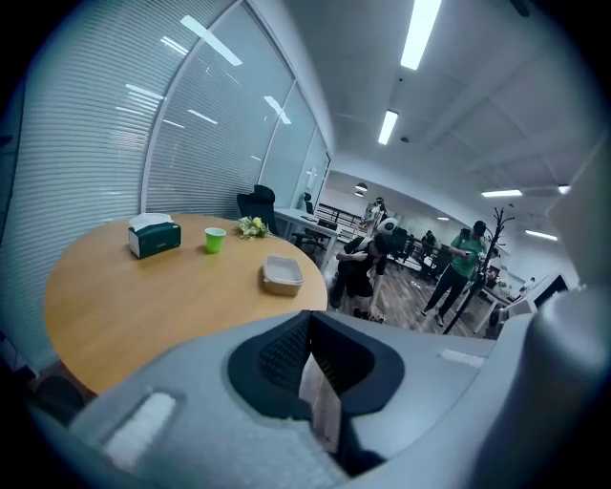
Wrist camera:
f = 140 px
Estimate the true distance between the spot at pixel (394, 295) and the spot at pixel (222, 223). Use inches. Number only.
111.2
How much distance separates the camera from the green cup at pixel (215, 239), in inches? Number only.
17.8
what's the real distance the green cup at pixel (215, 239) to the spot at pixel (219, 191)
Use inches. Number only.
33.8
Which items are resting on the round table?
A tissue box, a green cup, a small bunch of flowers and a light-coloured rectangular container are resting on it.
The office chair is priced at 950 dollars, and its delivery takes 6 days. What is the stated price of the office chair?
950 dollars
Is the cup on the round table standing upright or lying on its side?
The cup is standing upright.
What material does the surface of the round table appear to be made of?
It appears to be made of wood or a wood-effect laminate.
